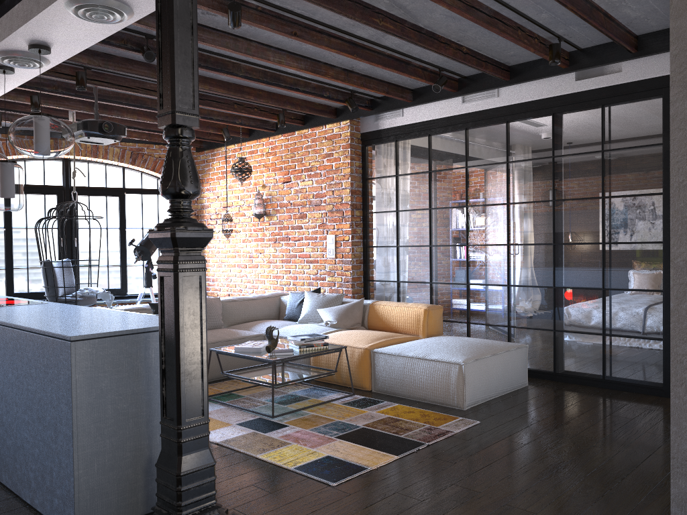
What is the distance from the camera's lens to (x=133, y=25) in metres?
3.76

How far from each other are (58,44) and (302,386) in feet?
10.2

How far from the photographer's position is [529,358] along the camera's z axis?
5.33m

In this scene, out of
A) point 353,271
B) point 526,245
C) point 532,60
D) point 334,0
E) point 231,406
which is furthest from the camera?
point 353,271

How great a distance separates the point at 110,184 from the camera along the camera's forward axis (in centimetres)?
4310

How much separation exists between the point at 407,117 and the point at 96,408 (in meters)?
4.55

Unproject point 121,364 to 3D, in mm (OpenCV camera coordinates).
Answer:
(-949, 442, 2547)

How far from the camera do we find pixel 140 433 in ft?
8.56

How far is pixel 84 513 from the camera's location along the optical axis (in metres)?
2.43

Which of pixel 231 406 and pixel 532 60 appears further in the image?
pixel 532 60

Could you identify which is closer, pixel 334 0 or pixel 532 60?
pixel 334 0

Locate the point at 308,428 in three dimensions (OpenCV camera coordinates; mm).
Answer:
(-230, 1088, 3879)

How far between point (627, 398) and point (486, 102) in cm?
283

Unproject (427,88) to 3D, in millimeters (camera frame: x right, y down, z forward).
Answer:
(802, -1663, 5709)

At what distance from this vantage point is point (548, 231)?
5179 mm

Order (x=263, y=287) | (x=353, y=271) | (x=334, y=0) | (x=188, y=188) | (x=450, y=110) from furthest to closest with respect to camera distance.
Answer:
(x=263, y=287) > (x=353, y=271) > (x=450, y=110) > (x=334, y=0) > (x=188, y=188)

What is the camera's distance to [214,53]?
4.64 meters

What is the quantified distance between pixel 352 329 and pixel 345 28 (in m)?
2.76

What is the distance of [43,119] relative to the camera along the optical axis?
11.4 feet

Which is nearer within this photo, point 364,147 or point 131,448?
point 131,448

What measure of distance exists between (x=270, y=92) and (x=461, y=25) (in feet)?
7.46

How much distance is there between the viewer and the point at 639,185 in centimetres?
467

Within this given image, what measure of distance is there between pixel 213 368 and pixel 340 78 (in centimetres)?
277
